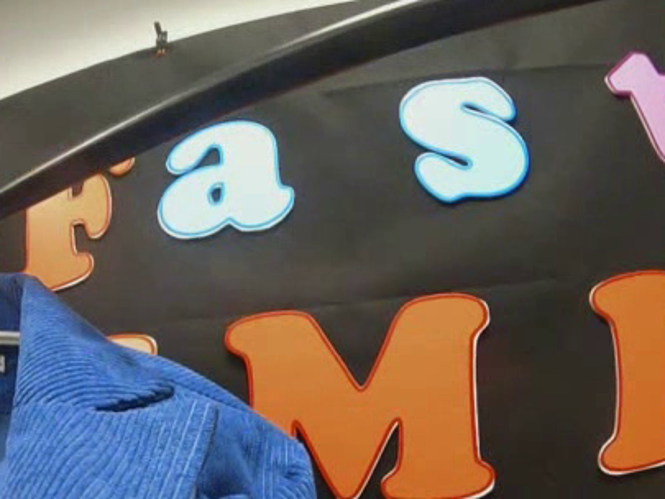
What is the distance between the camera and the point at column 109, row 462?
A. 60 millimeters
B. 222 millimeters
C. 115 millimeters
C
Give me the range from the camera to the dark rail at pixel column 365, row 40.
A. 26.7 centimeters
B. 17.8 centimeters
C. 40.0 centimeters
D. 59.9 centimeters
B
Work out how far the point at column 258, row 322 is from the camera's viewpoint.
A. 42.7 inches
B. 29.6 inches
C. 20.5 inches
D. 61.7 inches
B
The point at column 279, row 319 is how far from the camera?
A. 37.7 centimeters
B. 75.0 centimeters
B
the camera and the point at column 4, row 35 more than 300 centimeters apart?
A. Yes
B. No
B
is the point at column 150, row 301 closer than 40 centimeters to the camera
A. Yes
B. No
B
